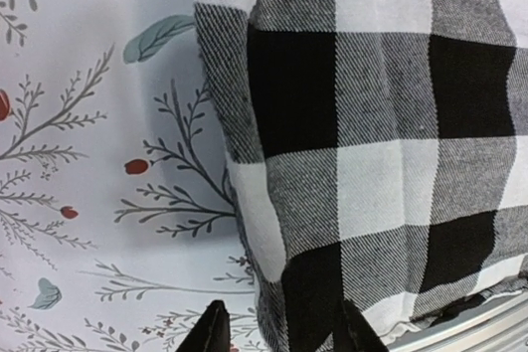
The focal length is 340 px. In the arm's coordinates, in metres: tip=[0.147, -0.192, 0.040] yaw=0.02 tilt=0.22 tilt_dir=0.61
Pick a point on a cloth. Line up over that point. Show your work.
Cloth: at (402, 58)
Where the gripper would land: (277, 293)
Error right in the picture ≈ 0.049 m
Error up in the picture ≈ 0.072 m
Picture right, in the arm's axes = (cos(yaw), sin(yaw)) = (cos(0.02), sin(0.02)) = (1.000, 0.020)
Picture up, in the arm's axes = (-sin(yaw), cos(yaw)) = (-0.020, 1.000)
Move = error right · picture right + error up · picture up = 0.049 · (1.000, 0.020) + 0.072 · (-0.020, 1.000) = (0.048, 0.073) m
Target = tip + move = (0.147, -0.192) + (0.048, 0.073) = (0.195, -0.119) m
Distance to move = √(0.048² + 0.073²) = 0.087 m
Lined up before the move (within 0.02 m)? 0.087 ≥ 0.02, so no
